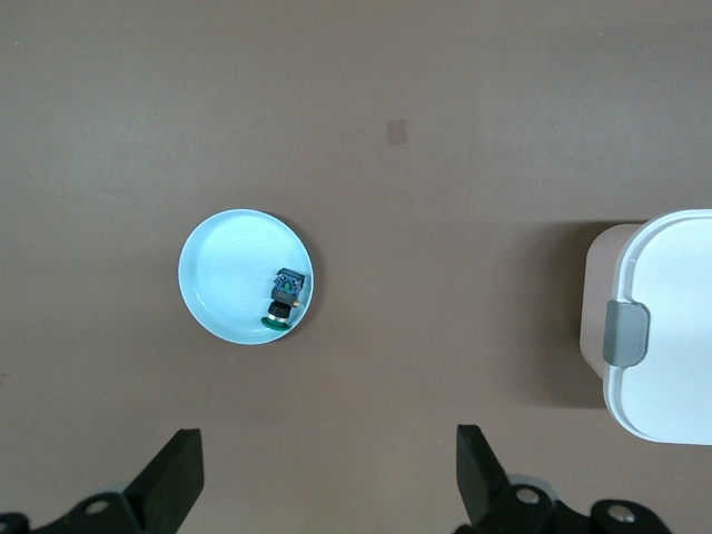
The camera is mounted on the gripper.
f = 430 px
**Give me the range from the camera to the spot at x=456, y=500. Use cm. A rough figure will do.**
63 centimetres

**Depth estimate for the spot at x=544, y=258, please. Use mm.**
559 millimetres

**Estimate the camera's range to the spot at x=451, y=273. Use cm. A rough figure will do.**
57 centimetres

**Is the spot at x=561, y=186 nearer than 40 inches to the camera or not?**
Yes

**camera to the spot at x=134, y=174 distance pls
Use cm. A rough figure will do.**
58 centimetres

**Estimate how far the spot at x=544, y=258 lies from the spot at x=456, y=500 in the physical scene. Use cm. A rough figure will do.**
37 centimetres

